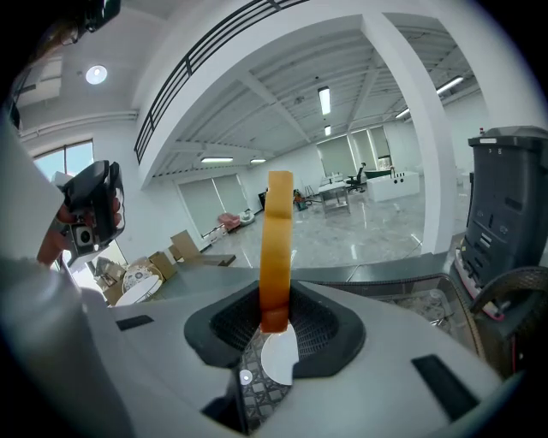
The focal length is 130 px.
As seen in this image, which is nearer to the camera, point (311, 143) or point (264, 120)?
point (264, 120)

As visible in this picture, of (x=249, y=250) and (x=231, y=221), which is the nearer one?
(x=249, y=250)

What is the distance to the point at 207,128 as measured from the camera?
86.43 inches

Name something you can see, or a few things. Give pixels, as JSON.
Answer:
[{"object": "bread", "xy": [276, 243]}, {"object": "plate", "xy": [280, 357]}]

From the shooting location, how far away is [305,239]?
9.200 feet

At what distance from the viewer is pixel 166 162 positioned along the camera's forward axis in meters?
2.674

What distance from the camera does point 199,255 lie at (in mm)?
3518

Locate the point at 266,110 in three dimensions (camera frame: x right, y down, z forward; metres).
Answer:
(-0.163, -2.329, 2.298)

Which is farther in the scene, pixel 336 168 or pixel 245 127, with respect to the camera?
pixel 336 168

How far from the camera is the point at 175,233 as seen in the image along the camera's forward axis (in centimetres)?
351.9

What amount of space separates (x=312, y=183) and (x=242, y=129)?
439.5 cm

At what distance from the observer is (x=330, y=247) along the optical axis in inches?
86.99

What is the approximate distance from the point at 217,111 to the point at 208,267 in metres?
2.931

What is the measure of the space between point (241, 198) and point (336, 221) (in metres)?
5.024

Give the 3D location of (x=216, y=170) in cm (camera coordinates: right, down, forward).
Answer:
(-265.9, -222.6, 543.4)

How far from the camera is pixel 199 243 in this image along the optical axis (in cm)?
421.6

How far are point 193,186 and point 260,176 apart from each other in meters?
3.743

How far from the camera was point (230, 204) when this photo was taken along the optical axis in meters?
5.990
